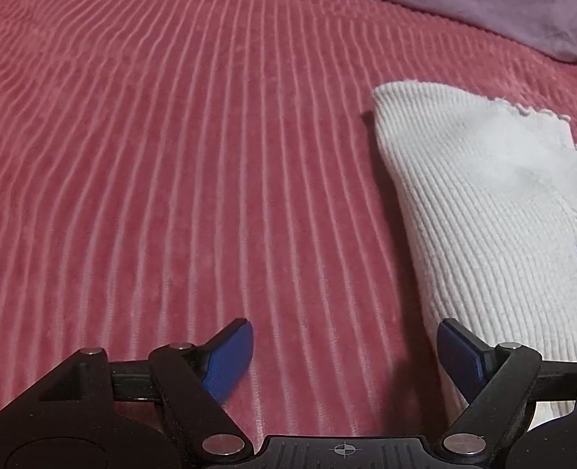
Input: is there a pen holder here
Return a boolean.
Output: false
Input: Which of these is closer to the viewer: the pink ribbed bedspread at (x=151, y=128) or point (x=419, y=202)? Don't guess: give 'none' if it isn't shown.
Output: point (x=419, y=202)
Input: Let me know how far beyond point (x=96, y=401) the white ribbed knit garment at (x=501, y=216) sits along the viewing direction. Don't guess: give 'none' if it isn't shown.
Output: approximately 3.7 inches
